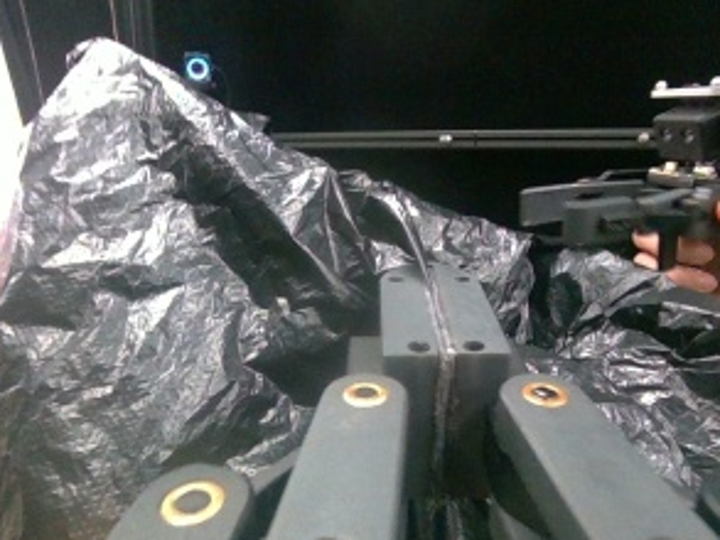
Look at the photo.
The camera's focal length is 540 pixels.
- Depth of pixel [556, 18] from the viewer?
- 1.11 m, roughly.
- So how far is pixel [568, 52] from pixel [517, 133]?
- Estimated: 0.19 m.
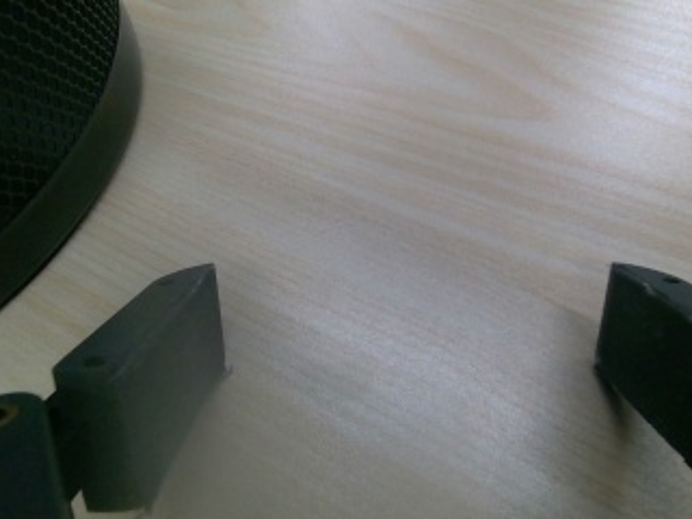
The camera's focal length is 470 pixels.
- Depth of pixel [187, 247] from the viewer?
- 0.12 m, roughly.
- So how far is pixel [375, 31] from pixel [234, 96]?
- Estimated: 0.05 m.
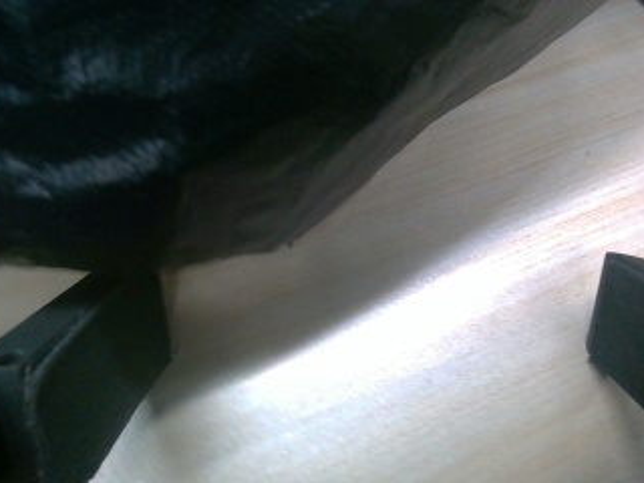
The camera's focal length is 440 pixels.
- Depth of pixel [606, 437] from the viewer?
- 0.11 m, roughly.
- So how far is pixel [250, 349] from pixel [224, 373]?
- Estimated: 0.01 m.
